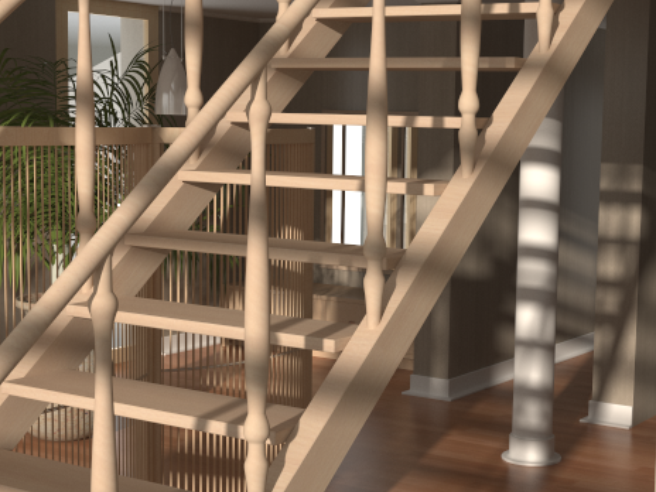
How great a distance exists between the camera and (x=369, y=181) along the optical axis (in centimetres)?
286

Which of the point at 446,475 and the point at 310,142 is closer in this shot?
the point at 310,142

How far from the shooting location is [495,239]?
7.92 m

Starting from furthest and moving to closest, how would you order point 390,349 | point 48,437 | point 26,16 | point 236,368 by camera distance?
point 236,368 > point 26,16 > point 48,437 > point 390,349

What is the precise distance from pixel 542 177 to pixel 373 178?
10.8ft

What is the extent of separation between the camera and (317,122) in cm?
362

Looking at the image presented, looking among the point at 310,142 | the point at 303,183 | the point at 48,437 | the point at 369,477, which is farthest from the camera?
the point at 48,437

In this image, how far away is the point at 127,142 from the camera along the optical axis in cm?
379

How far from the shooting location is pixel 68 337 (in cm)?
337

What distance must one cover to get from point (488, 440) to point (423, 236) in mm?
3704

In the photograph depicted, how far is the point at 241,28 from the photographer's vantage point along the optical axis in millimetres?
9391

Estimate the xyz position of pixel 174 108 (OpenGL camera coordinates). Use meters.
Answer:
(-0.59, 0.54, -5.00)

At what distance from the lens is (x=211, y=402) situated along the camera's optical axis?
2.99 metres

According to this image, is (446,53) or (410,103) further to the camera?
(410,103)

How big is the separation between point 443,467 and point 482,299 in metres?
1.95

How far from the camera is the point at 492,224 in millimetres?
7868

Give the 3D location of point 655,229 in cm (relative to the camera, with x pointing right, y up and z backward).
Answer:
(184, 9, -693)

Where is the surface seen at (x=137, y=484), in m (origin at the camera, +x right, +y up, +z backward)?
(-0.43, -0.54, -2.91)

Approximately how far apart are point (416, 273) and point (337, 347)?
281mm

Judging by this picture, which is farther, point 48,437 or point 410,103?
point 410,103

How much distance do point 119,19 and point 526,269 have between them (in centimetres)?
368

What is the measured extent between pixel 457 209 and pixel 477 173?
0.45 feet

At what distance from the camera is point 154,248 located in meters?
3.61
